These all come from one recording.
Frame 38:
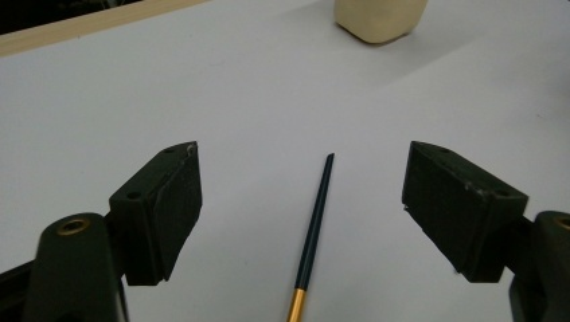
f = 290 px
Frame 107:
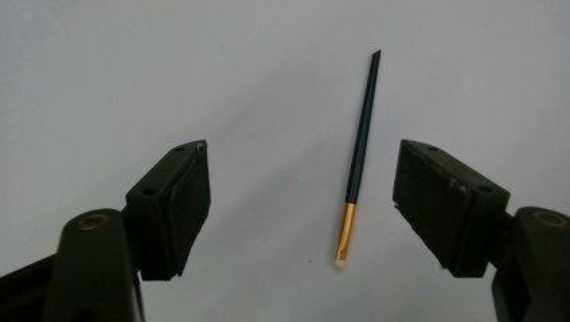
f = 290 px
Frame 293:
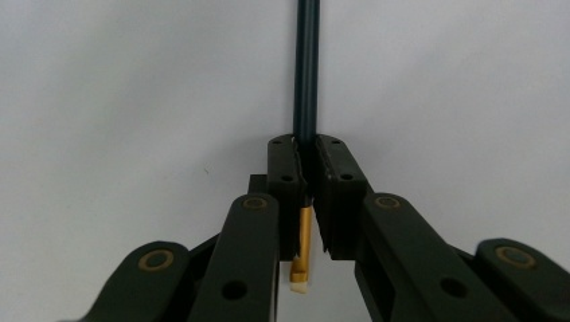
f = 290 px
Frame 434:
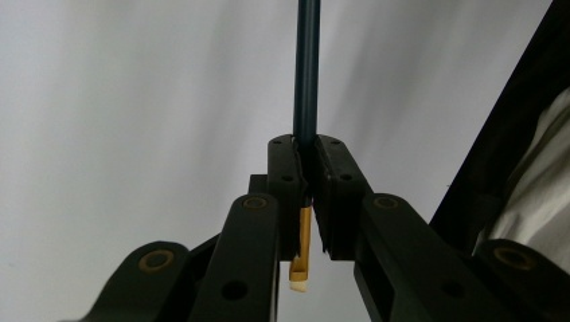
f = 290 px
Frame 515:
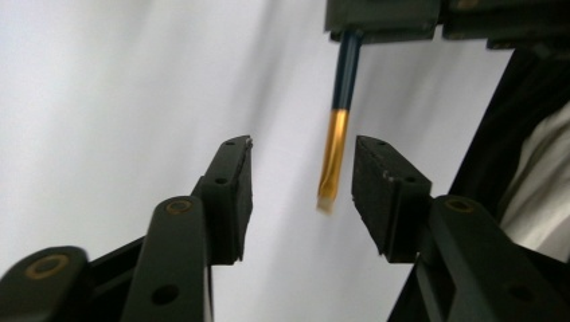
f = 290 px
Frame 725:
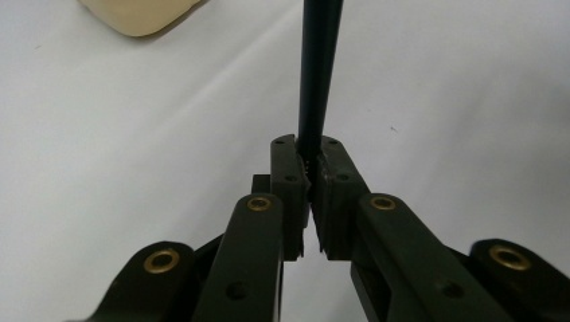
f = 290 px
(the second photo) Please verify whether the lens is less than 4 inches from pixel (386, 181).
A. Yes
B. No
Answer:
B.
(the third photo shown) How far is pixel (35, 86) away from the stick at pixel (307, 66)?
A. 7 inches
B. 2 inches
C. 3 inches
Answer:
C.
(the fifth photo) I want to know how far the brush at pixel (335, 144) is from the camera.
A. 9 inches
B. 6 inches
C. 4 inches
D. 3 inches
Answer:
C.
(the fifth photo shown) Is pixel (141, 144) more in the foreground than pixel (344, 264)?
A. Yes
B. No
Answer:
A.
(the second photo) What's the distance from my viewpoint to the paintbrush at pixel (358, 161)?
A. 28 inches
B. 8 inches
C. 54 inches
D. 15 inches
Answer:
B.
